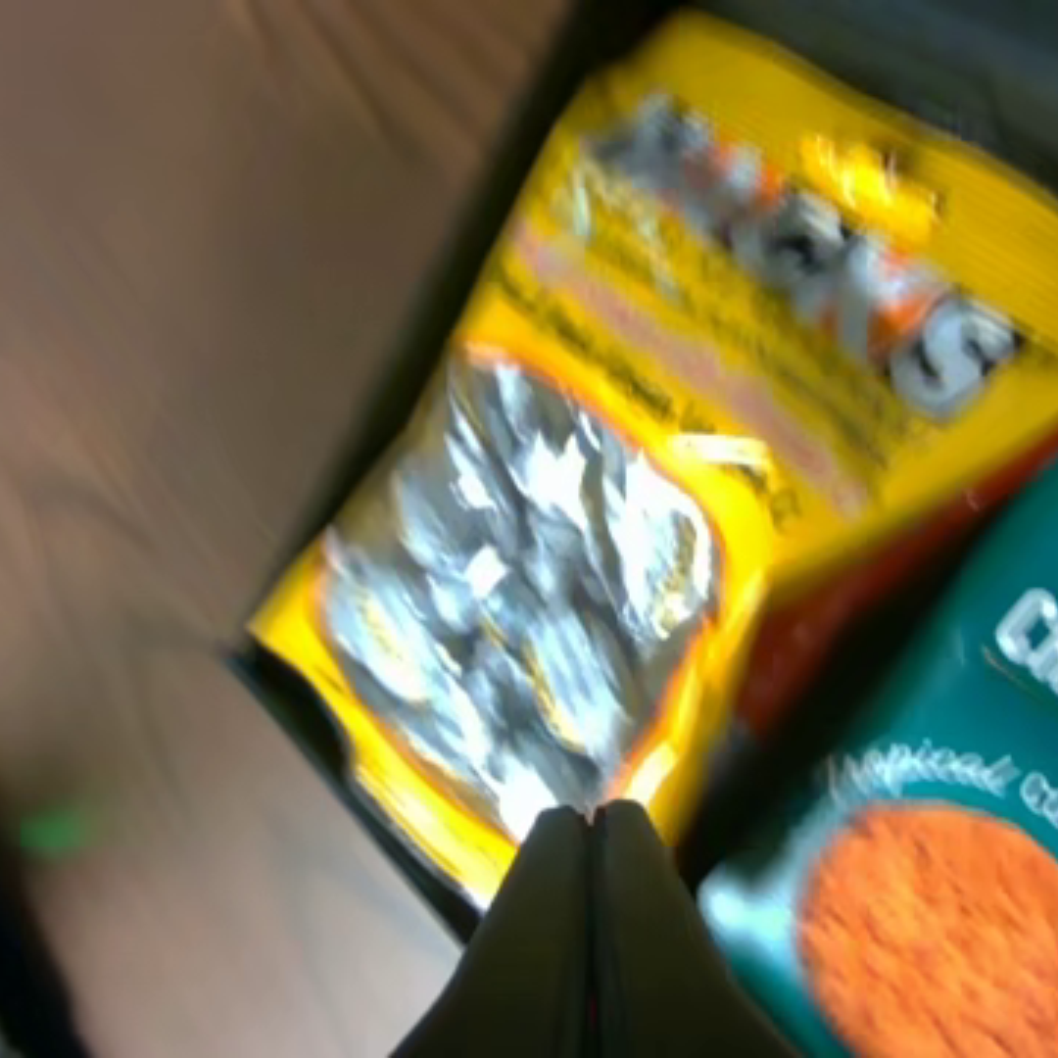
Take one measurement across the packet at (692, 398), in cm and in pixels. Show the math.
True size ≈ 16.1 cm
Opposite edges: (347, 752), (944, 141)
Size in the image = √((944 − 347)² + (752 − 141)²) = 854 px
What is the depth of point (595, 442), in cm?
16.1
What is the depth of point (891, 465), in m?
0.141
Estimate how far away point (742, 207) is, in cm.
16.0
